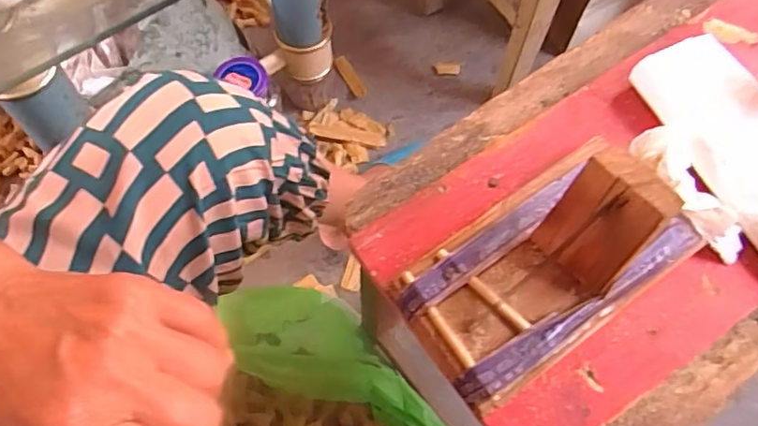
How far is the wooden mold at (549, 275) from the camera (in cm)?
29.8
